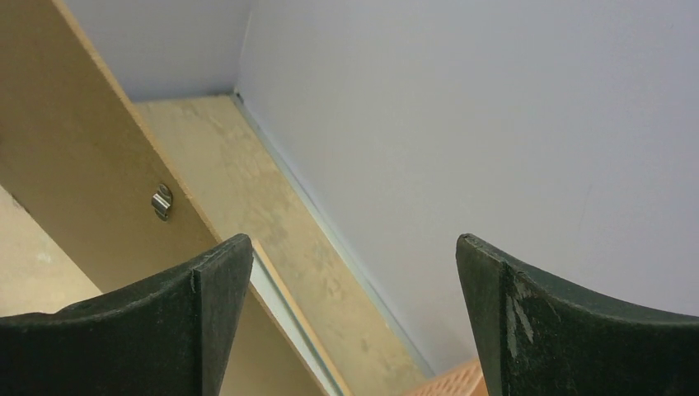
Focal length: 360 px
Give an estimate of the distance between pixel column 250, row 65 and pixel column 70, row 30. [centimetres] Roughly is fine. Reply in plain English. The distance is about 85 cm.
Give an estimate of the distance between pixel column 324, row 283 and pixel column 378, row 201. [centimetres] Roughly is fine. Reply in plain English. The distance is about 19 cm.
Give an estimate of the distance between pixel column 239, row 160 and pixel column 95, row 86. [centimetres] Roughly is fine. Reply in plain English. The distance is about 71 cm.
